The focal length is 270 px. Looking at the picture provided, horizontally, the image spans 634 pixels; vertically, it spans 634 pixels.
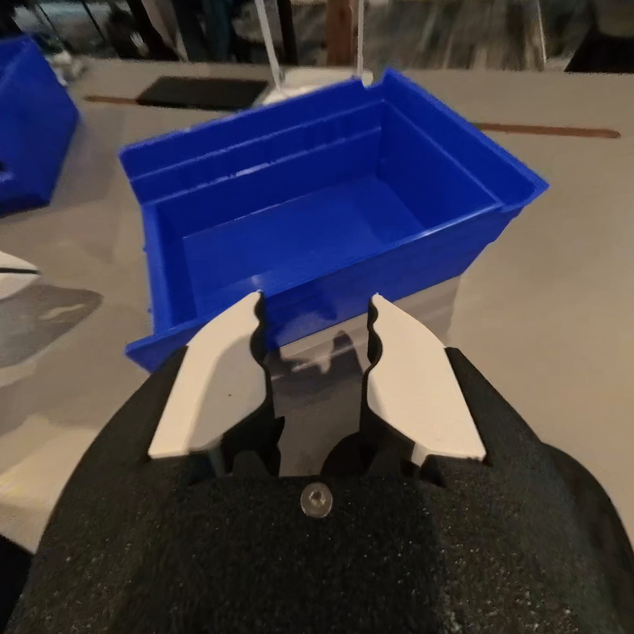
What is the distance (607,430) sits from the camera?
194mm

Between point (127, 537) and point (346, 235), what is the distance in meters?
0.297

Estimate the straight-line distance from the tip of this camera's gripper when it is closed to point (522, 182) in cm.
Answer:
16.8

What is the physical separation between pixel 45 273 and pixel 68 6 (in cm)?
591.3

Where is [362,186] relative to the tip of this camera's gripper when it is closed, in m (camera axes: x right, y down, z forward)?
(0.058, -0.157, 0.198)

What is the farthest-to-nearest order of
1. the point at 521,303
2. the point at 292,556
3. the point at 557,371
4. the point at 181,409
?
the point at 521,303
the point at 557,371
the point at 181,409
the point at 292,556

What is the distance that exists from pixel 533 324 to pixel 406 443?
9.63 inches

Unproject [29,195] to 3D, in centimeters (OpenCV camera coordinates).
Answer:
(-39.0, -16.5, 36.1)

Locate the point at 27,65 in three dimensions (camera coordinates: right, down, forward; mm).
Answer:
(-430, -374, 395)

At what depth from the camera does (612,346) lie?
0.725 ft

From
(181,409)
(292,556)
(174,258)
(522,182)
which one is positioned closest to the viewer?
(292,556)

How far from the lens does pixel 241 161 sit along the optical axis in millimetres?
293

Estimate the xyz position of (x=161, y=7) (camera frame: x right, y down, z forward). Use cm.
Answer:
(-112.2, -224.2, 192.5)

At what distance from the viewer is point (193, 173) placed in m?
0.285

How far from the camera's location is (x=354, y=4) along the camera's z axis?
6.004 ft

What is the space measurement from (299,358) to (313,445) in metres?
0.072

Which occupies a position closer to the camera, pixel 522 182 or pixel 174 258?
pixel 522 182

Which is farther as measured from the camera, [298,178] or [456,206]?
[298,178]

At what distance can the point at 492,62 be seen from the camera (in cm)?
186.6

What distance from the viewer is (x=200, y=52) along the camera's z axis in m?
1.760

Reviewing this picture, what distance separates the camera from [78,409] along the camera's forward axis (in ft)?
0.781

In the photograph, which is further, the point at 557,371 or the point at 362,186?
the point at 362,186

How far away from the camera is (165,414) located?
6.8cm

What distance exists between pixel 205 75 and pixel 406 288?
63.4 cm

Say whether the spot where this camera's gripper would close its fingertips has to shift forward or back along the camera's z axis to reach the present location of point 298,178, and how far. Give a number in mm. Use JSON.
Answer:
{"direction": "forward", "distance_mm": 184}

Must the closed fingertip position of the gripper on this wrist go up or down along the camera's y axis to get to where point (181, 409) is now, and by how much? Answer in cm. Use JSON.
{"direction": "down", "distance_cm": 3.4}

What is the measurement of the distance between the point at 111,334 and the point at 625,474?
440 millimetres
